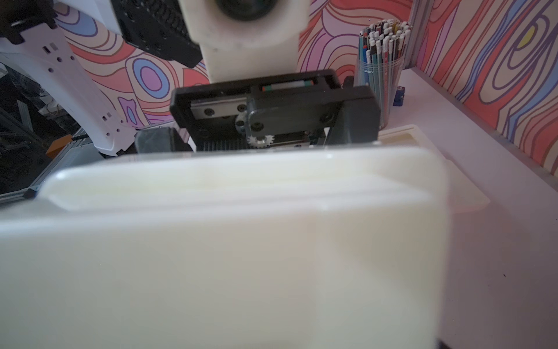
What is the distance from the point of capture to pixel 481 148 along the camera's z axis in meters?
0.40

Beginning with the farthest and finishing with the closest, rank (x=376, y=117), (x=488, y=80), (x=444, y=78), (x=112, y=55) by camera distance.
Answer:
(x=112, y=55) → (x=444, y=78) → (x=488, y=80) → (x=376, y=117)

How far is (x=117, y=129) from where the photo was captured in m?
0.39

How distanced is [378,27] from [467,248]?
1.228ft

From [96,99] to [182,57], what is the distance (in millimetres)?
272

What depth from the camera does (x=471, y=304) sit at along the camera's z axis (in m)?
0.26

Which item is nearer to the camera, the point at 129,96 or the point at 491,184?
the point at 491,184

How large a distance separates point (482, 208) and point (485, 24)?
34.4cm

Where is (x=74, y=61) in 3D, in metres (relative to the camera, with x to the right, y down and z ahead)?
(-0.305, -0.163, 0.302)

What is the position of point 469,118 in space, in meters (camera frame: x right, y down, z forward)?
(0.458, -0.119, 0.449)

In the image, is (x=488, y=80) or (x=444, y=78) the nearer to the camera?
(x=488, y=80)

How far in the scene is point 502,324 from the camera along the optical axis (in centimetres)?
24.0

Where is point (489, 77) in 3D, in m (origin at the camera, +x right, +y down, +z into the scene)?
(0.441, -0.182, 0.393)

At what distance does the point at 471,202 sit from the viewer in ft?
1.10

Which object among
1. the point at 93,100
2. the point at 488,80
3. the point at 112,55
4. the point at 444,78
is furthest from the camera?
the point at 112,55

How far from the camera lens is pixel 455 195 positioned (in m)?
0.35

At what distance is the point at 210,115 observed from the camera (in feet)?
0.41

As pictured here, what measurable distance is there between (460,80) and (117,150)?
77.0 cm

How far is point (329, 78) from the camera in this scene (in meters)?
0.11

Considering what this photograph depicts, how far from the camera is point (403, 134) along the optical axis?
458mm

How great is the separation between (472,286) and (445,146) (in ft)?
0.88

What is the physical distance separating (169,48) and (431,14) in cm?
66.3

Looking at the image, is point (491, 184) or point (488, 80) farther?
point (488, 80)
